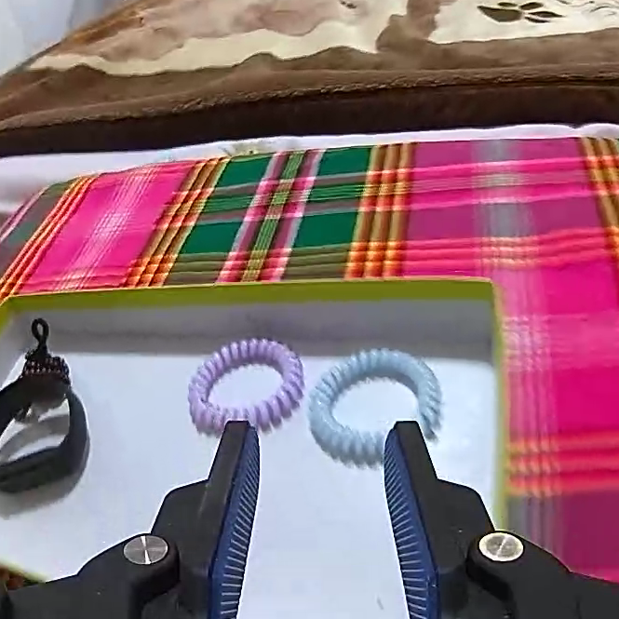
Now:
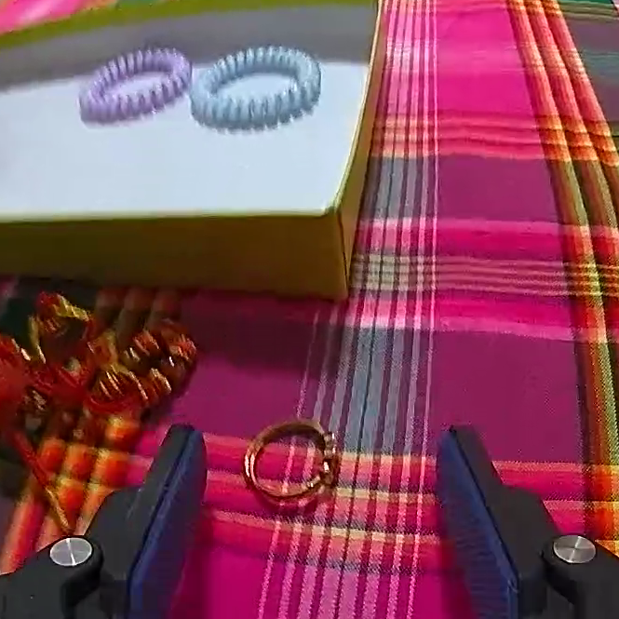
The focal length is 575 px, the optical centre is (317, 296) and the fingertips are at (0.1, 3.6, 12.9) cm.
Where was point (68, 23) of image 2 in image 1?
[162, 293]
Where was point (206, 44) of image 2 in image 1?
[315, 330]
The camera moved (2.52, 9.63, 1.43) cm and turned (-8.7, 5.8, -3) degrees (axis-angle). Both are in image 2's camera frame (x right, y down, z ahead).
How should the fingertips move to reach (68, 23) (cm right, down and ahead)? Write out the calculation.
Match in image 1: (162, 293)
Lens distortion: too large to triangulate
Depth by eye ~ 25.8 cm
Right of the camera ~ -13.1 cm
Down from the camera ~ -14.4 cm
Offset = (right, down, depth) - fingertips = (-13.1, -14.4, 25.8) - (0.1, 3.6, 12.9) = (-13.2, -18.0, 12.9) cm
Would closing now pinch that exact spot? no
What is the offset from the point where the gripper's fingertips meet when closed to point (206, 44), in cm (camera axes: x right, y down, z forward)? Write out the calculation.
Match in image 1: (315, 330)
Lens distortion: too large to triangulate
Depth by eye ~ 25.5 cm
Right of the camera ~ -5.4 cm
Down from the camera ~ -12.2 cm
Offset = (right, down, depth) - fingertips = (-5.4, -12.2, 25.5) - (0.1, 3.6, 12.9) = (-5.5, -15.8, 12.6) cm
Would closing now pinch that exact spot? no
